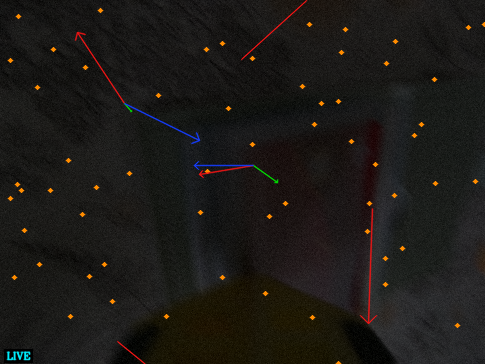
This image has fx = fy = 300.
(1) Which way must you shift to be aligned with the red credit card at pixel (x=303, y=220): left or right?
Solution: right
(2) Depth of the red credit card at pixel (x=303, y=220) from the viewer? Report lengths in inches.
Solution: 4
